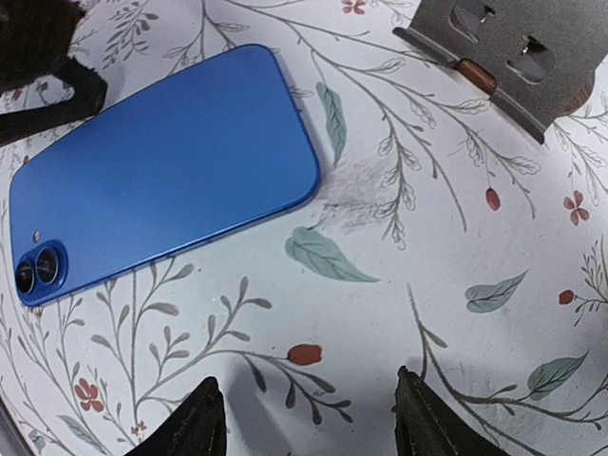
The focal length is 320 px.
Prompt: Judging from the image, how far is the surface at (471,76) from the surface at (536,181)?
Response: roughly 0.048 m

Prompt: Which lies at the greater depth: the surface at (410,57) or the surface at (452,387)?
Response: the surface at (410,57)

Prompt: From the camera, how far is the surface at (401,76)?
Response: roughly 0.113 m

